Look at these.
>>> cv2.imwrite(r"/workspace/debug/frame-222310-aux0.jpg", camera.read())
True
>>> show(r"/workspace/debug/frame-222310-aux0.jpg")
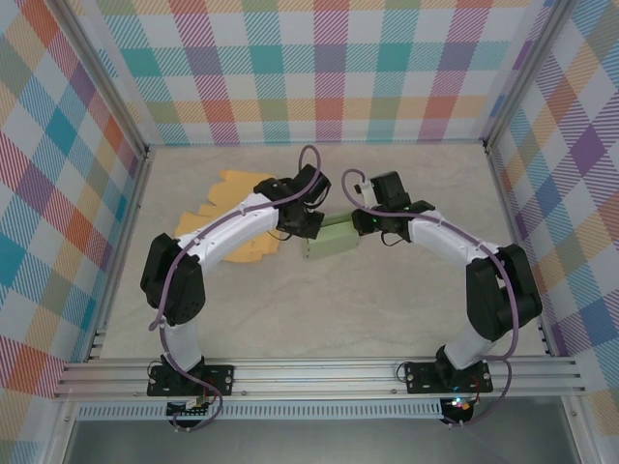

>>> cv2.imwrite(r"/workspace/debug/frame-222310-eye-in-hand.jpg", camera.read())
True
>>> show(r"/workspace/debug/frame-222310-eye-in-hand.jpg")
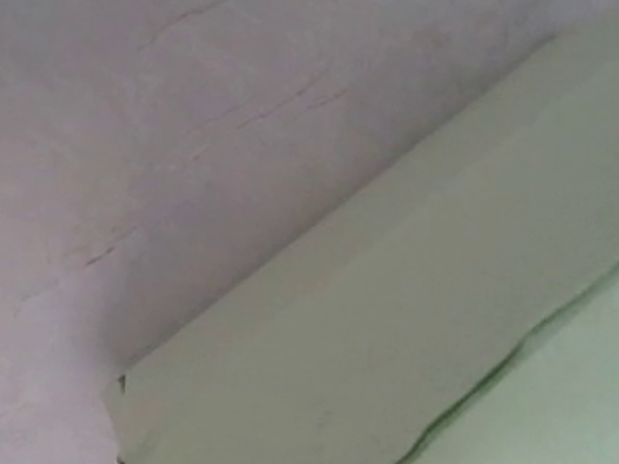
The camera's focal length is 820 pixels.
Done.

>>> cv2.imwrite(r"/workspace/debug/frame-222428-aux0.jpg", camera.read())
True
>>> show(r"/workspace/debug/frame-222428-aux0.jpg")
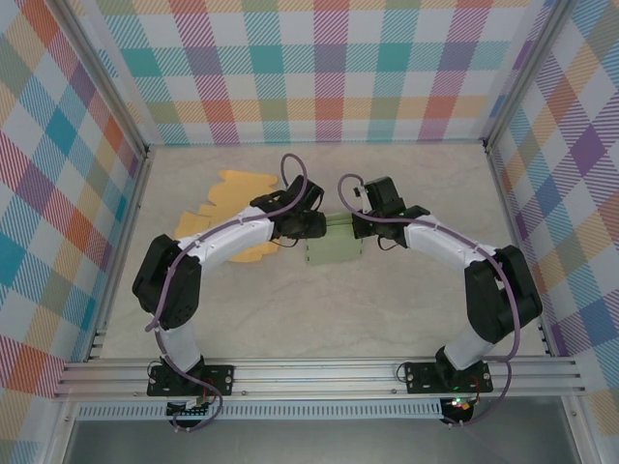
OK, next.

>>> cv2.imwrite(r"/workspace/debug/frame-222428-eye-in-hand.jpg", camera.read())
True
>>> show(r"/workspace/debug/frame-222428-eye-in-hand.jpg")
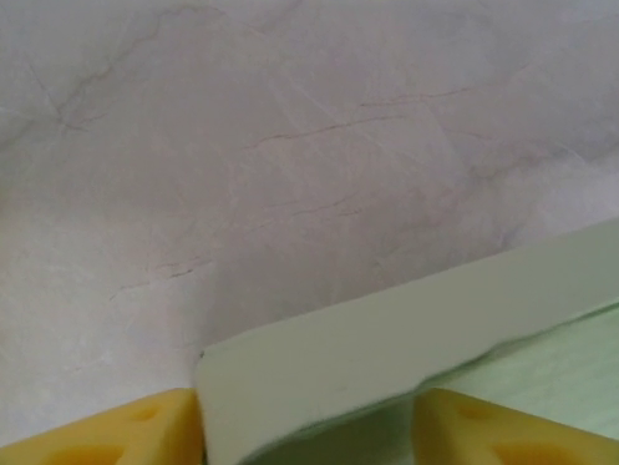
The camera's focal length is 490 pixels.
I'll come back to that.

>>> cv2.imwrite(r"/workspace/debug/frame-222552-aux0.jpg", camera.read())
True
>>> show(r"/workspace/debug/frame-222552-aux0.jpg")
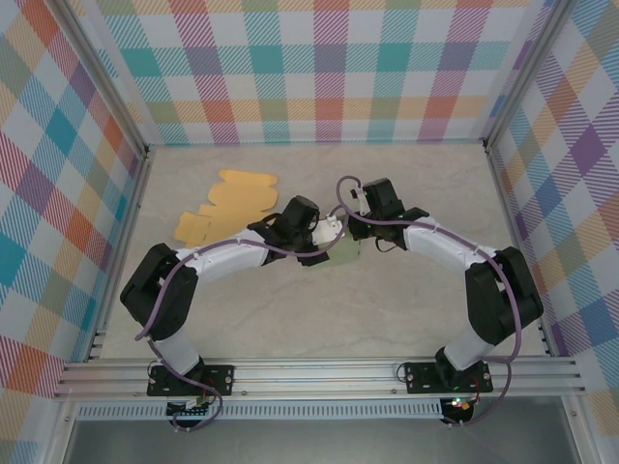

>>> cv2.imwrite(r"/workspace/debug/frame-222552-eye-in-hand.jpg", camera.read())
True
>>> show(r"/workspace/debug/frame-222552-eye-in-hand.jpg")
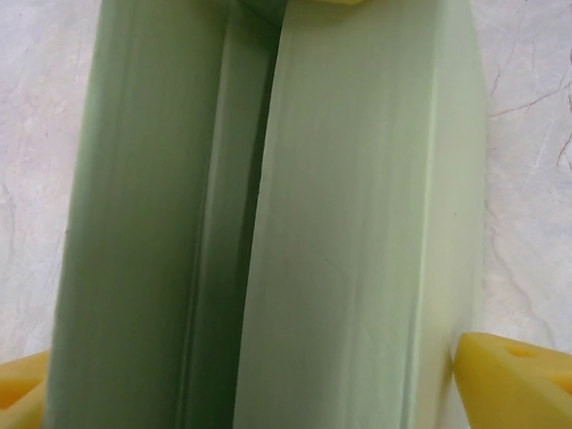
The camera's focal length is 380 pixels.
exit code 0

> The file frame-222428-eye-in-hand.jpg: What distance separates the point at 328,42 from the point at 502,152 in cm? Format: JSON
{"estimate_cm": 9.5}
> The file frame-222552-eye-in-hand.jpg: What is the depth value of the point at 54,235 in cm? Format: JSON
{"estimate_cm": 26.8}
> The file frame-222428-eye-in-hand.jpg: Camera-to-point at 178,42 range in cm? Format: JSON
{"estimate_cm": 18.9}
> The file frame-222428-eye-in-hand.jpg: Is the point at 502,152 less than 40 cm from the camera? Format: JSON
{"estimate": true}
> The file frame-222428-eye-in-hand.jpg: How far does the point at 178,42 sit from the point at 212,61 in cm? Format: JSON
{"estimate_cm": 1.4}
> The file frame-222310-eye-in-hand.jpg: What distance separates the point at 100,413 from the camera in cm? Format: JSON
{"estimate_cm": 21.0}
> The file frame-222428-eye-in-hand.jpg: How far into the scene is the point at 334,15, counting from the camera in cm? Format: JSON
{"estimate_cm": 20.6}
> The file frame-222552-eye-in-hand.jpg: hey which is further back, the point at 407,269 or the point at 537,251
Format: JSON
{"estimate": "point at 537,251"}
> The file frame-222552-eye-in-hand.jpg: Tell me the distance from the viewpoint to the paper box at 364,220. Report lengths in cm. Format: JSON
{"estimate_cm": 7.8}
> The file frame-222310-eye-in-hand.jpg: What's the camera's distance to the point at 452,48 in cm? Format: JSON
{"estimate_cm": 22.7}
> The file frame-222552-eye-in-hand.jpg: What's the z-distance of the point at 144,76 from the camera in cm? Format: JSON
{"estimate_cm": 7.2}
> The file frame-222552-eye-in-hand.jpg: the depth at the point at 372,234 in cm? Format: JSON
{"estimate_cm": 7.7}
